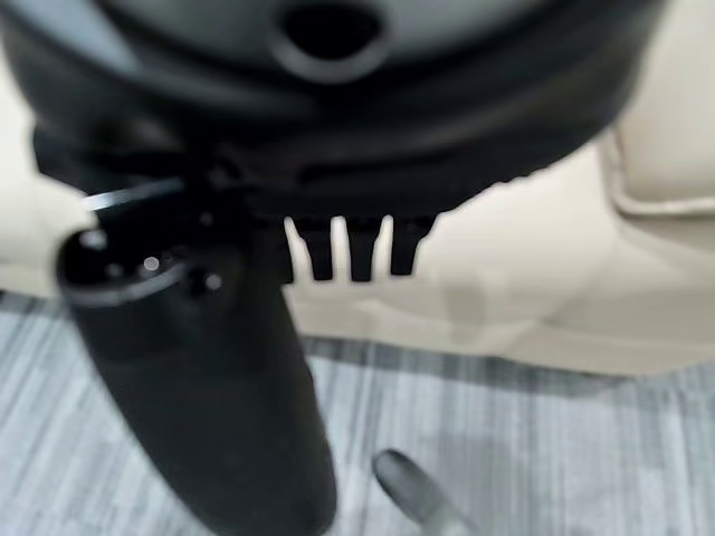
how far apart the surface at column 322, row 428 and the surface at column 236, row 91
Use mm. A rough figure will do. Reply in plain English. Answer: Measured in 3D, the distance from the surface at column 322, row 428 to the surface at column 236, row 91 is 94 millimetres.
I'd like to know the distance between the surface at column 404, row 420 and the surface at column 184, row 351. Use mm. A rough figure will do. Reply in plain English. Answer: The surface at column 184, row 351 lies at a distance from the surface at column 404, row 420 of about 652 millimetres.
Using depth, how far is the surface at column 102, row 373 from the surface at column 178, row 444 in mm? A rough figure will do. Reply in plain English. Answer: distance from the surface at column 102, row 373 to the surface at column 178, row 444 is roughly 24 millimetres
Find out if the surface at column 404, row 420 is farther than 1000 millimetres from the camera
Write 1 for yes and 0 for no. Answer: 0
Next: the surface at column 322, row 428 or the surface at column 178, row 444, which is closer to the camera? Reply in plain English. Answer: In the comparison between the surface at column 322, row 428 and the surface at column 178, row 444, the closer to the camera is the surface at column 178, row 444.
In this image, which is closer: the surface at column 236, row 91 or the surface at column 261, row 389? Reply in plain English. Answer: Looking at the surface at column 236, row 91 and the surface at column 261, row 389, what sits nearer the lens is the surface at column 236, row 91.
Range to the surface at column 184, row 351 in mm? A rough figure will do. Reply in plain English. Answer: The range from the camera to the surface at column 184, row 351 is 65 millimetres.
